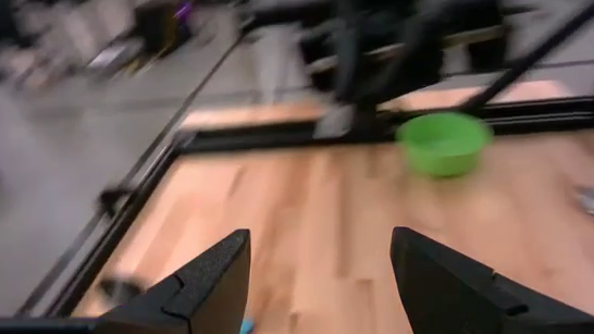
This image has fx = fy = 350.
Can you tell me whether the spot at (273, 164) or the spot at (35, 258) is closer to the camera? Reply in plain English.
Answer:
The spot at (273, 164) is closer to the camera.
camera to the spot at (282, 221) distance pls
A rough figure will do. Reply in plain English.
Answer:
It's roughly 19 inches from the lens.
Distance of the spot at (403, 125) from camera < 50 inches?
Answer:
Yep
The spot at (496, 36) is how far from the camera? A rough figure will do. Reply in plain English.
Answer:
Roughly 11 inches.
